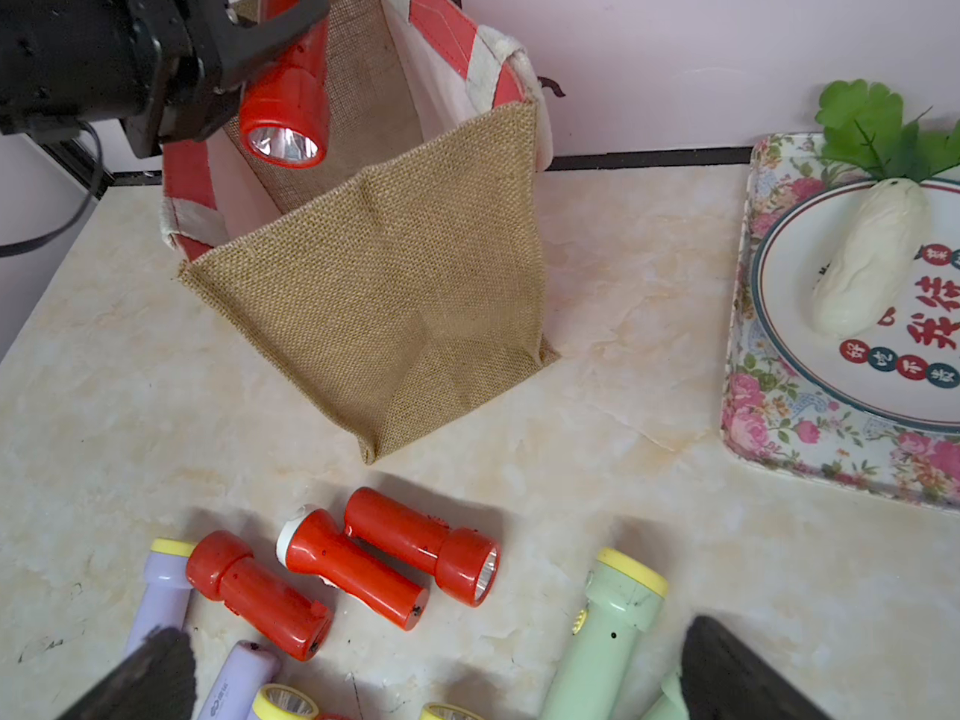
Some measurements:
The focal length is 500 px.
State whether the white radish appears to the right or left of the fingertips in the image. Right
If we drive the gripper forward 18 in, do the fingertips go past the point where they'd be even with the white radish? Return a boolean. True
